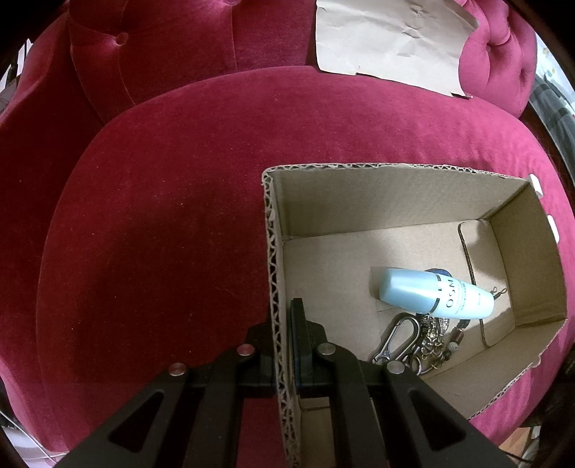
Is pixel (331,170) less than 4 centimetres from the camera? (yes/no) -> no
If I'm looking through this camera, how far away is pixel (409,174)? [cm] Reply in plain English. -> Measured from the camera, pixel (409,174) is 8.9 centimetres away.
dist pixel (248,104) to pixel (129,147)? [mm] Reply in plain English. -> The real-world distance between pixel (248,104) and pixel (129,147) is approximately 146 millimetres.
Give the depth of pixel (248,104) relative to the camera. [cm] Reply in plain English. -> In this image, the depth of pixel (248,104) is roughly 20.0 centimetres.
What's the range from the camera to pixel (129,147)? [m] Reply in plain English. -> Pixel (129,147) appears at a camera distance of 0.192 metres.
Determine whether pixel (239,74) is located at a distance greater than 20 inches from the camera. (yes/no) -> no
